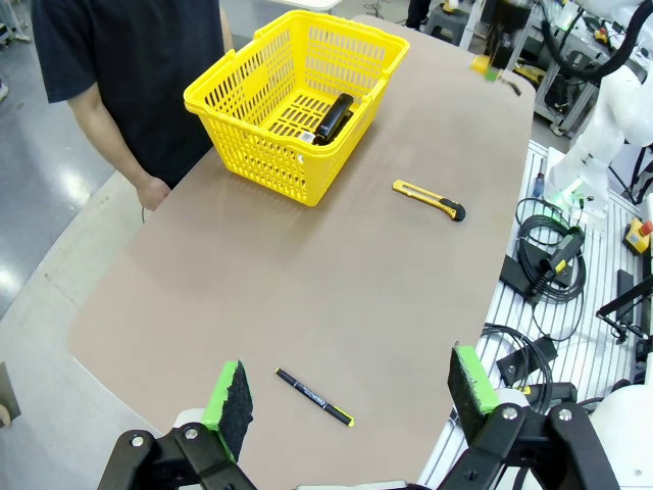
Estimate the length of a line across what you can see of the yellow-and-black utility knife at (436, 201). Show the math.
Physical span ≈ 14.4 cm
Edges: (396, 181), (465, 216)
Apparent span = √((465 - 396)² + (216 - 181)²) = 77 px
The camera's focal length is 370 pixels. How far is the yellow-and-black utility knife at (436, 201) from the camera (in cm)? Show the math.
Distance = focal length · physical span / apparent span = 370 · 14.4 / 77 = 69.2 cm
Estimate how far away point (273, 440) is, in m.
0.462
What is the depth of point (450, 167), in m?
0.708
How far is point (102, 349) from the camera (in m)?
0.499
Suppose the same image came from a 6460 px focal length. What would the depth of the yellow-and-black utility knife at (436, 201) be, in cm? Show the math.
Distance = focal length · physical span / apparent span = 6460 · 14.4 / 77 = 1208.1 cm
